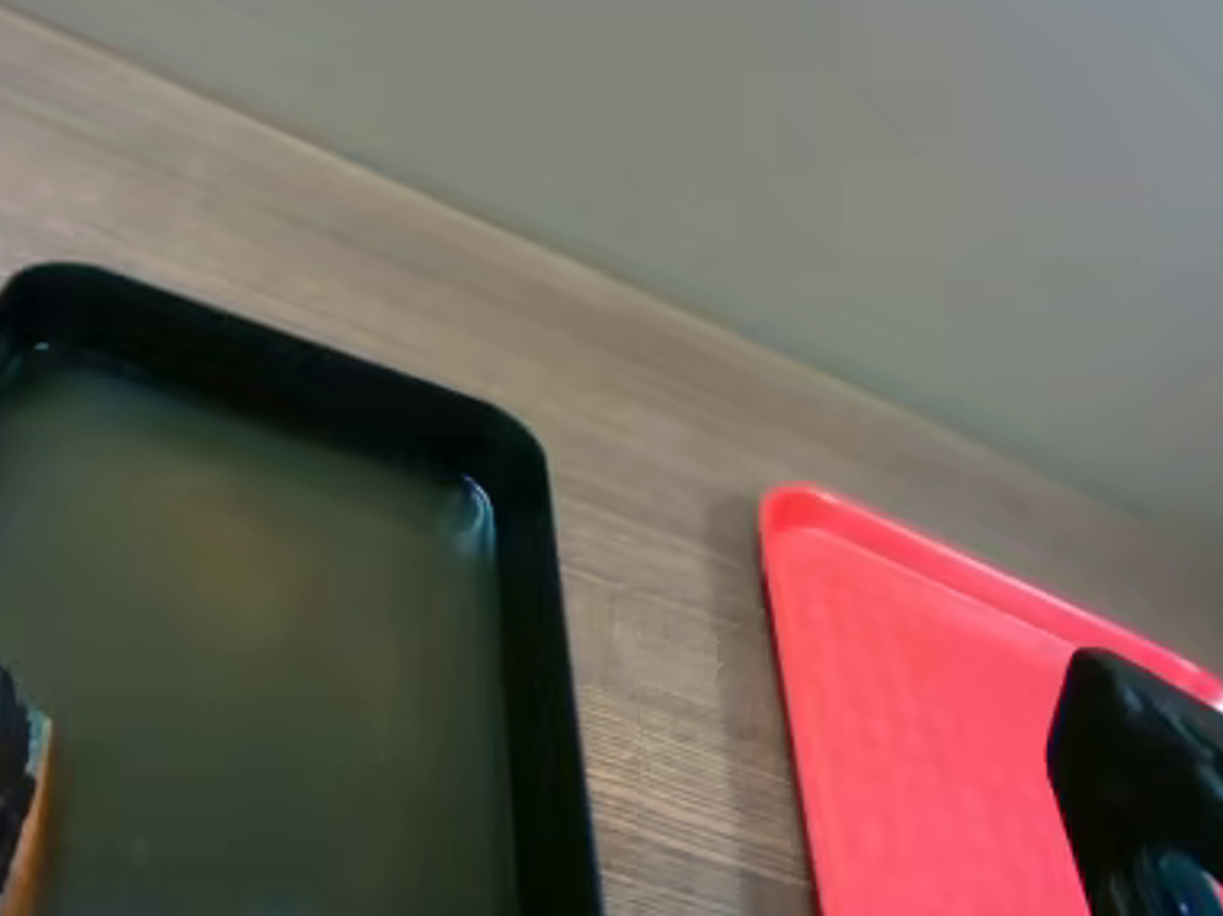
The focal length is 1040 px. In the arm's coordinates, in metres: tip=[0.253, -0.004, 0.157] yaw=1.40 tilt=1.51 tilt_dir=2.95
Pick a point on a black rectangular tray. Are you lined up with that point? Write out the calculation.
Black rectangular tray: at (251, 600)
Spot straight below the gripper: below the picture
Offset right in the picture ~ -0.014 m
Offset up in the picture ~ 0.163 m
Picture right, in the arm's axes = (cos(yaw), sin(yaw)) = (cos(1.40), sin(1.40)) = (0.170, 0.985)
Picture up, in the arm's axes = (-sin(yaw), cos(yaw)) = (-0.985, 0.170)
Move = offset right * picture right + offset up * picture up = -0.014 * (0.170, 0.985) + 0.163 * (-0.985, 0.170) = (-0.163, 0.014) m
New position = tip + move = (0.253, -0.004) + (-0.163, 0.014) = (0.090, 0.010) m
Distance to move = sqrt((-0.163)**2 + 0.014**2) = 0.164 m
Lined up (within 0.02 m)? 0.164 >= 0.02, so no
